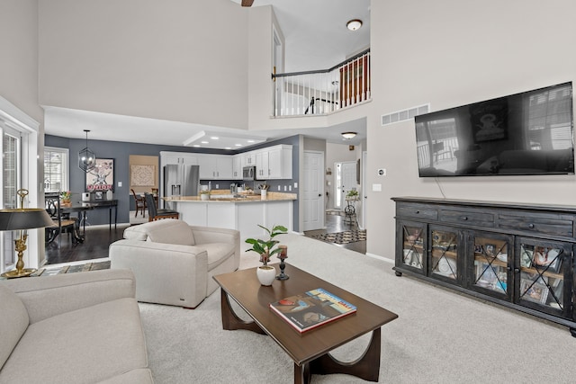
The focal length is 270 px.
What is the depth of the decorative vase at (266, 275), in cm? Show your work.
Opposite edges: (266, 265), (266, 286)
True size ≈ 16.2 cm
Size in the image = 286 − 265 = 21 px
Depth = focal length × true size / size in the image = 270 × 16.2 / 21 = 208.3 cm
